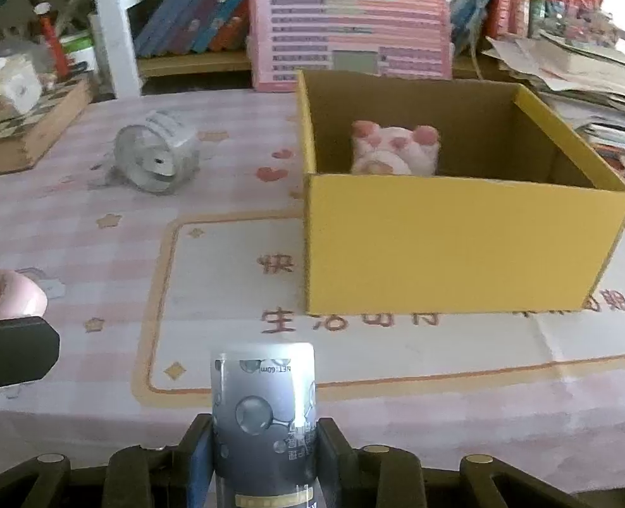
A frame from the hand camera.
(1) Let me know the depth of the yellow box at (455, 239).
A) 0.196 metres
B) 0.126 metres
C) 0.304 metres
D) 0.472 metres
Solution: C
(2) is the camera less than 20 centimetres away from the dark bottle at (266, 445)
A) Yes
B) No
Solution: A
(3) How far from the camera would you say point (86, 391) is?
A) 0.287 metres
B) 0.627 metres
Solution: A
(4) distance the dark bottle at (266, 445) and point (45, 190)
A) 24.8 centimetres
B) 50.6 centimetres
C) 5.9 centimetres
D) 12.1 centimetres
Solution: B
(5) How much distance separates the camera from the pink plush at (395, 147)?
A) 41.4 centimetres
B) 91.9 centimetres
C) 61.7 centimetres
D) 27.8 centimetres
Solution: A
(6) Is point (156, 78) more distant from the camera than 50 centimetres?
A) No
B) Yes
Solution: B
